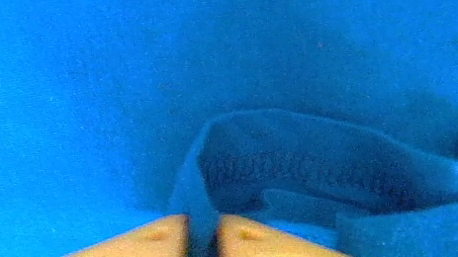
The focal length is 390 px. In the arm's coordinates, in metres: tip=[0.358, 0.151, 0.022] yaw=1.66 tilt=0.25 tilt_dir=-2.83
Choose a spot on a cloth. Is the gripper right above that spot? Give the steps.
Cloth: at (421, 214)
Spot straight below the gripper: (203, 234)
Error right in the picture ≈ 0.053 m
Error up in the picture ≈ 0.003 m
Picture right, in the arm's axes = (cos(yaw), sin(yaw)) = (cos(1.66), sin(1.66)) = (-0.089, 0.996)
Picture up, in the arm's axes = (-sin(yaw), cos(yaw)) = (-0.996, -0.089)
Move = error right · picture right + error up · picture up = 0.053 · (-0.089, 0.996) + 0.003 · (-0.996, -0.089) = (-0.008, 0.053) m
New position = tip + move = (0.358, 0.151) + (-0.008, 0.053) = (0.350, 0.204) m
Length of the move = √((-0.008)² + 0.053²) = 0.054 m
Lined up (within 0.02 m)? 0.054 ≥ 0.02, so no
